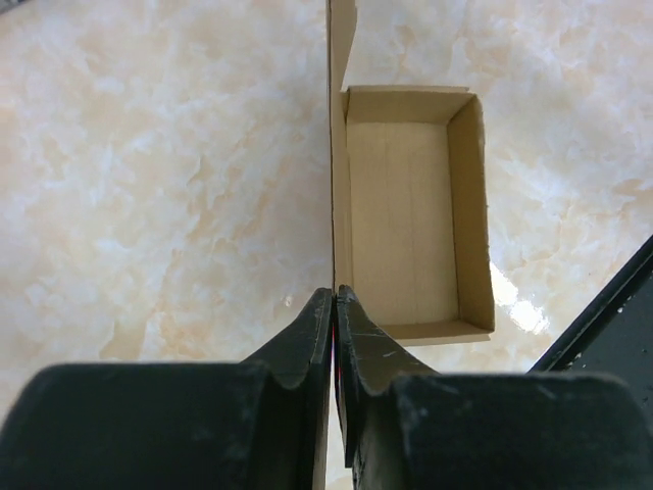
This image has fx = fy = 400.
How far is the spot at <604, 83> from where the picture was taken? About 35.6 cm from the camera.
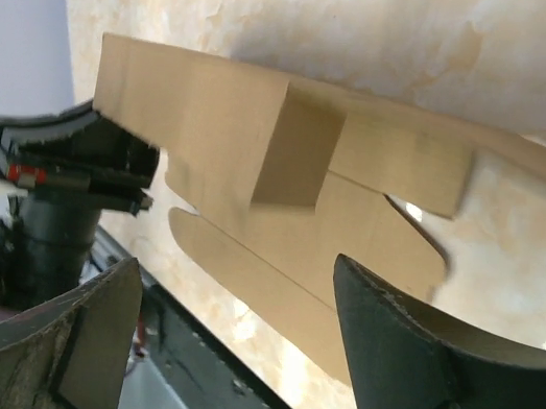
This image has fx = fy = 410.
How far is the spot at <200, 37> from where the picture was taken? About 35.8 cm from the camera.
